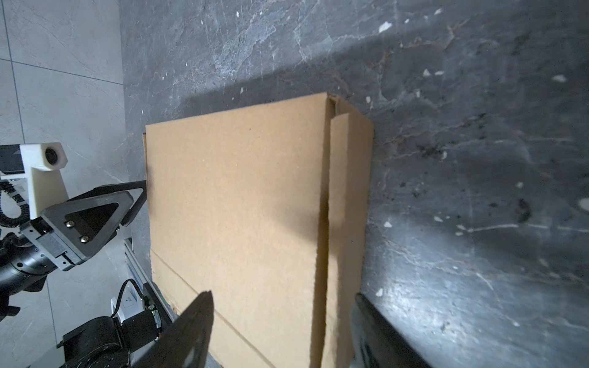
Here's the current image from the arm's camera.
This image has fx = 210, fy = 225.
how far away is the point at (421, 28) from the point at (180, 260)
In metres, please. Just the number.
0.274
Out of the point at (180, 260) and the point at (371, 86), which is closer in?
point at (371, 86)
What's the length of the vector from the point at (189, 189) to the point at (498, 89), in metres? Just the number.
0.224
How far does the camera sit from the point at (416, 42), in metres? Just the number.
0.115
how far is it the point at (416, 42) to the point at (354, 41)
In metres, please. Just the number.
0.037
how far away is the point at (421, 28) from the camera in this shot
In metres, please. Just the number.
0.112
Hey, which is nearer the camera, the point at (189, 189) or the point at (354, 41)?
point at (354, 41)
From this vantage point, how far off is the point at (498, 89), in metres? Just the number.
0.096
